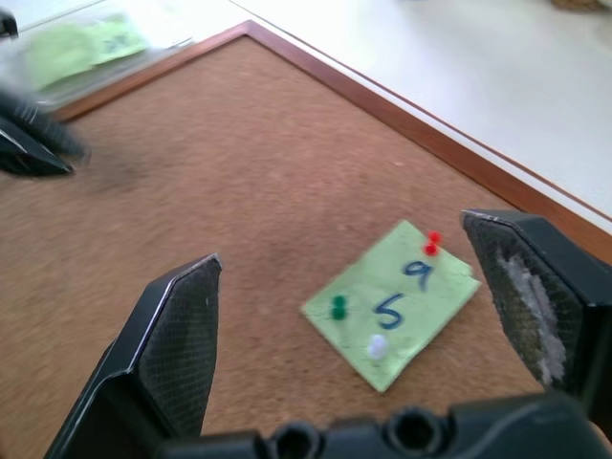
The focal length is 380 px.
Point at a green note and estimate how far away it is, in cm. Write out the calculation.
Pixel: (403, 294)
Opposite edges: (357, 262), (432, 338)
Apparent size = sqrt((432 - 357)^2 + (338 - 262)^2) = 107 px
Real size ≈ 5.1 cm
Distance from the camera = focal length * real size / apparent size = 380 * 5.1 / 107 = 18.1 cm
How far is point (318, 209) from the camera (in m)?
0.218
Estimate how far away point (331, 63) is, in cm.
31.1
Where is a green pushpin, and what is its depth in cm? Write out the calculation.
Pixel: (338, 311)
Opposite edges: (338, 295), (338, 319)
Apparent size = 319 - 295 = 24 px
Real size ≈ 1.2 cm
Distance from the camera = focal length * real size / apparent size = 380 * 1.2 / 24 = 19.0 cm
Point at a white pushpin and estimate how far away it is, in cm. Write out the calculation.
Pixel: (379, 344)
Opposite edges: (377, 335), (377, 359)
Apparent size = 359 - 335 = 24 px
Real size ≈ 1.1 cm
Distance from the camera = focal length * real size / apparent size = 380 * 1.1 / 24 = 17.4 cm
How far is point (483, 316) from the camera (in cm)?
18.5
